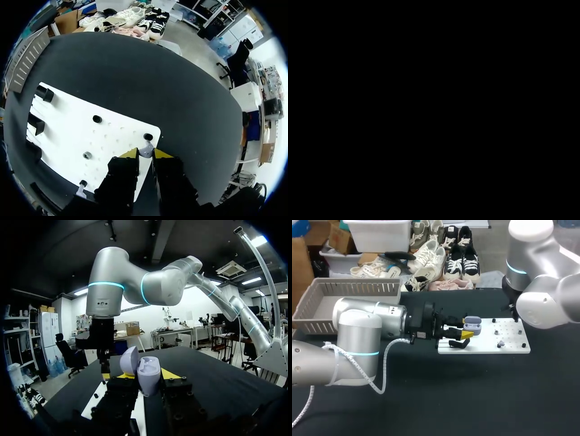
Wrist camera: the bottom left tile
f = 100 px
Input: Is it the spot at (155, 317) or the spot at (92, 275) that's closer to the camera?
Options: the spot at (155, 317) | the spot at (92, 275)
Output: the spot at (92, 275)
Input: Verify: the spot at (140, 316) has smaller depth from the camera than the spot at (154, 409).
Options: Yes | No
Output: No
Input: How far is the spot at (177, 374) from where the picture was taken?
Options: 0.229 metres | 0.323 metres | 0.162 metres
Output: 0.323 metres
